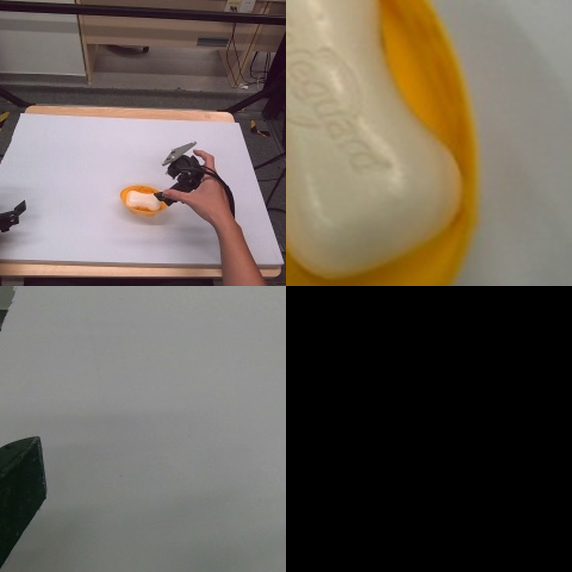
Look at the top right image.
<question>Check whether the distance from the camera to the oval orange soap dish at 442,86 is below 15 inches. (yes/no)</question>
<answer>Yes</answer>
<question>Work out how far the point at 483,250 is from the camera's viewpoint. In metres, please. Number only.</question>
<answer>0.189</answer>
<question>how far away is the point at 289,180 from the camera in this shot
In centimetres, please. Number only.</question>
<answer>14.5</answer>
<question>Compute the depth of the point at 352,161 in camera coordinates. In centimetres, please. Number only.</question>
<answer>14.1</answer>
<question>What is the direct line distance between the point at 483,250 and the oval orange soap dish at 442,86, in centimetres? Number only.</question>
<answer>6.6</answer>
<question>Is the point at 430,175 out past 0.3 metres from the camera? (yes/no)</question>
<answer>No</answer>
